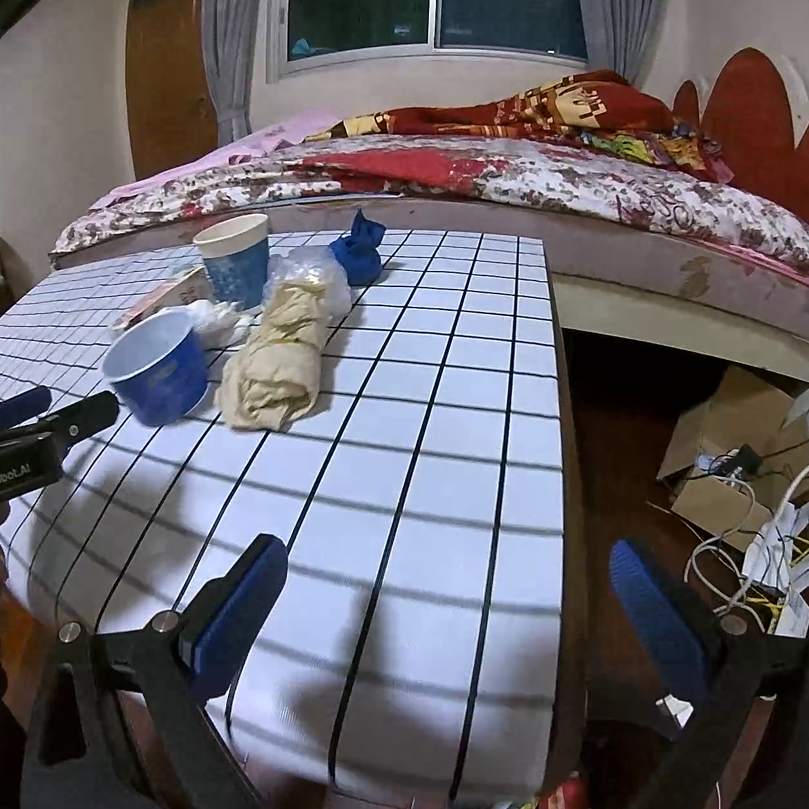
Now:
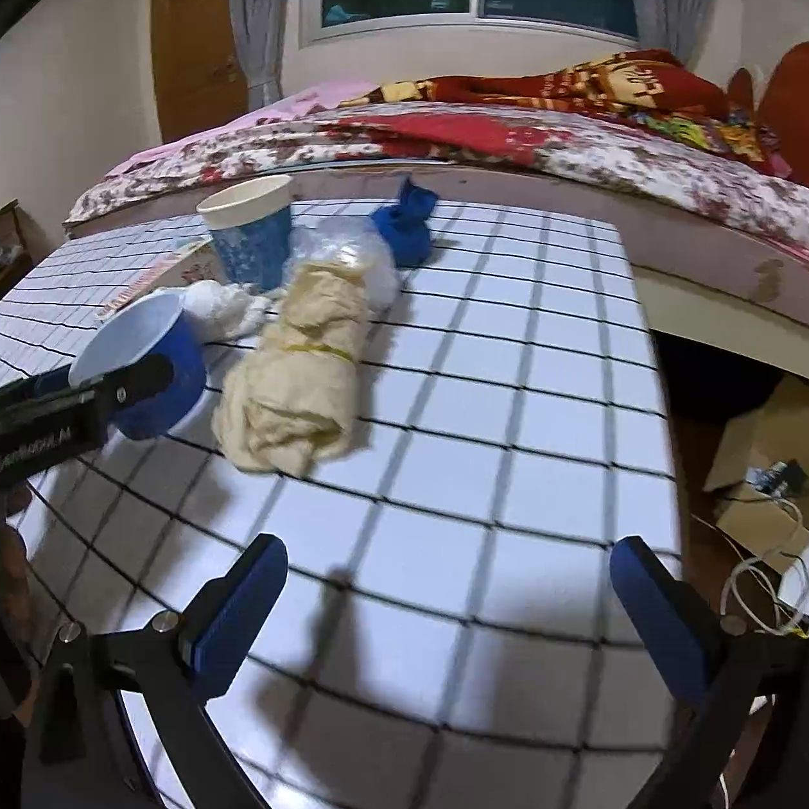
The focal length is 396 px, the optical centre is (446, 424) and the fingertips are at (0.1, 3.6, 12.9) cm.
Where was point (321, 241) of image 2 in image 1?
[292, 266]
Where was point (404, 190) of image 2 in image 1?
[356, 223]
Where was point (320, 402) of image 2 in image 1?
[294, 376]
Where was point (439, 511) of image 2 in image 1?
[378, 445]
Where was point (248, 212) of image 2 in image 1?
[236, 243]
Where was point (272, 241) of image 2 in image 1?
[254, 268]
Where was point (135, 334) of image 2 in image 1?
[152, 344]
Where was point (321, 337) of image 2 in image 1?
[294, 333]
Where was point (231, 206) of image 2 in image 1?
[224, 239]
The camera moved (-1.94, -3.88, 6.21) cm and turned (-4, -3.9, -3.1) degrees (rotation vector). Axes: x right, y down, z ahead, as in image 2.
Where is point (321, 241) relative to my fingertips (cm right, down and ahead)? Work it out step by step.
In image 1: (292, 266)
Lens distortion: too large to triangulate
Depth ≈ 22.1 cm
Right of the camera ≈ -7.9 cm
Down from the camera ≈ -11.6 cm
From the fingertips = (right, down, depth) - fingertips = (-7.9, -11.6, 22.1) - (0.1, 3.6, 12.9) = (-8.0, -15.2, 9.2) cm
Would closing now pinch that exact spot? no
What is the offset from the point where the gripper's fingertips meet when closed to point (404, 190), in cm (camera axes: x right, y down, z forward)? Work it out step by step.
In image 1: (356, 223)
Lens distortion: too large to triangulate
Depth ≈ 25.8 cm
Right of the camera ≈ -3.2 cm
Down from the camera ≈ -17.6 cm
From the fingertips = (right, down, depth) - fingertips = (-3.2, -17.6, 25.8) - (0.1, 3.6, 12.9) = (-3.3, -21.2, 12.9) cm
Would closing now pinch that exact spot? no
